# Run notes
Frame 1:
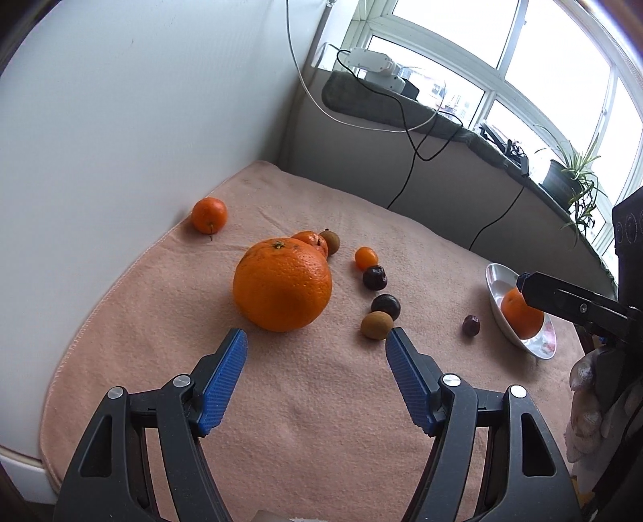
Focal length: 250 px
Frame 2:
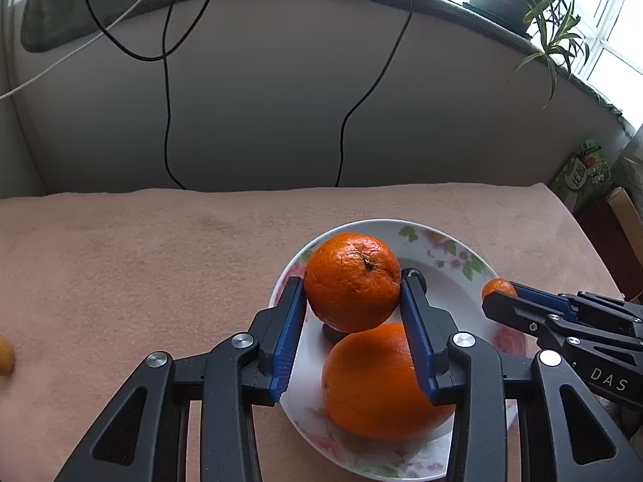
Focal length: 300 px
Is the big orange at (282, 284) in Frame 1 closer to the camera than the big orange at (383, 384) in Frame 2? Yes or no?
no
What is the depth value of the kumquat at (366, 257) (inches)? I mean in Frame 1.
10.1
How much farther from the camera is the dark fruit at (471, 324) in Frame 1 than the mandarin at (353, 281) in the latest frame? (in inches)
5.1
